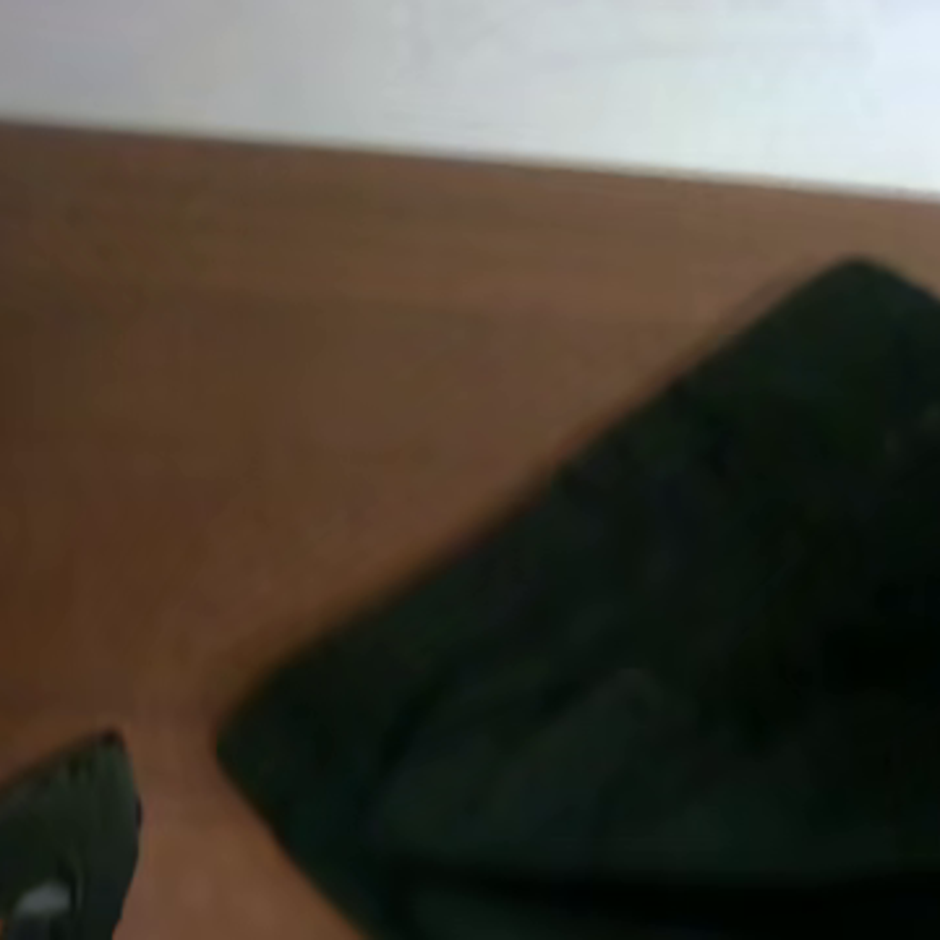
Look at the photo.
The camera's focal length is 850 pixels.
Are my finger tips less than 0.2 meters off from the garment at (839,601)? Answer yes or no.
No.
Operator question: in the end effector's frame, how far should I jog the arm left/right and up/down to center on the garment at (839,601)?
Right: 0.125 meters / down: 0.142 meters.
